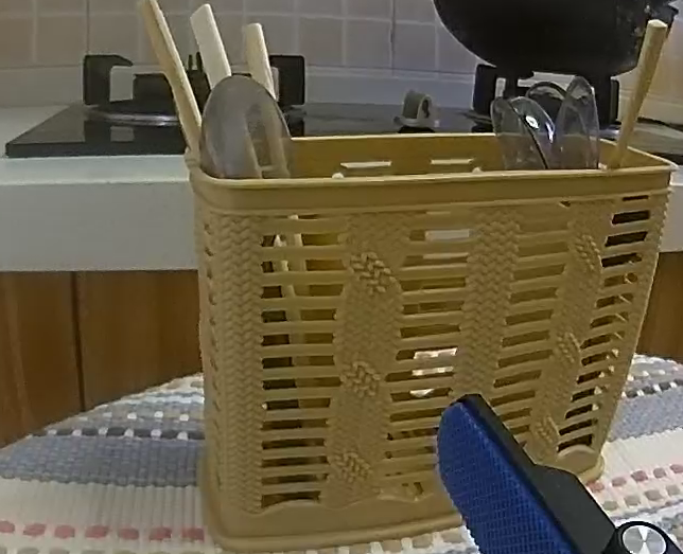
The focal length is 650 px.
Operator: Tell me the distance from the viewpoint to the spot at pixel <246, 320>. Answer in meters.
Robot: Roughly 0.20 meters.
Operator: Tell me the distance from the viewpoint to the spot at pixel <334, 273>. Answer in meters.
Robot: Roughly 0.20 meters.
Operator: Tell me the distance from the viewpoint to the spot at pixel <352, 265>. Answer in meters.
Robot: Roughly 0.20 meters.
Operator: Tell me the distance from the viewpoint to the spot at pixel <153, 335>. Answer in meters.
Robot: Roughly 0.37 meters.
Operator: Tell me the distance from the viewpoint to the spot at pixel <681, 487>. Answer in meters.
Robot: Roughly 0.27 meters.
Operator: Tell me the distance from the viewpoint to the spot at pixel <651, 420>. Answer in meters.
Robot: Roughly 0.33 meters.
